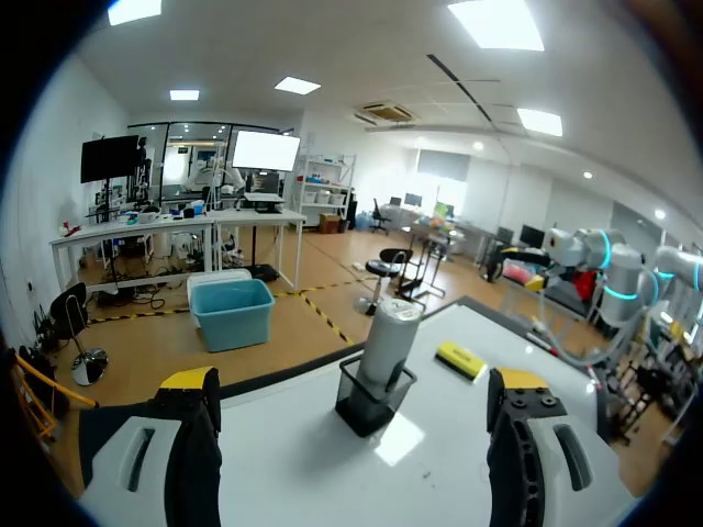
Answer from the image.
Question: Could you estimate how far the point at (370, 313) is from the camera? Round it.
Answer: About 2.1 m

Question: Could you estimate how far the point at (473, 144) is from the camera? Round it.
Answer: About 3.7 m

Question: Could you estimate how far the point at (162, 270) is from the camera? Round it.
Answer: About 1.9 m

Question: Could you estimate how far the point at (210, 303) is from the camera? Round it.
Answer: About 1.4 m

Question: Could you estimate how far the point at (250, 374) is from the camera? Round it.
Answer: About 1.2 m

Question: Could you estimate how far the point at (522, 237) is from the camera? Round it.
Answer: About 3.6 m

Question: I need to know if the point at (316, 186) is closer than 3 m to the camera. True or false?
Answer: False

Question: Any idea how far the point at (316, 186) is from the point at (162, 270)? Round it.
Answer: About 3.4 m

